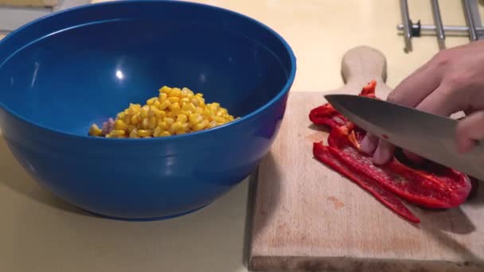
**Give an estimate of the distance between the pile of corn seen at (164, 116) and the spot at pixel (155, 21). No need to be exact. Tell me briefly.**
Roughly 140 mm.

**From this vantage point, how far off is the wooden handle seen at (364, 70)? No need to be exact. Tell me briefly.**
Estimated at 934 mm.

**Measure how far the red bell pepper seen at (388, 174) and the wooden handle seen at (364, 70) are from each other. No need to be exact. Tell me briefly.**
Best guess: 181 mm.

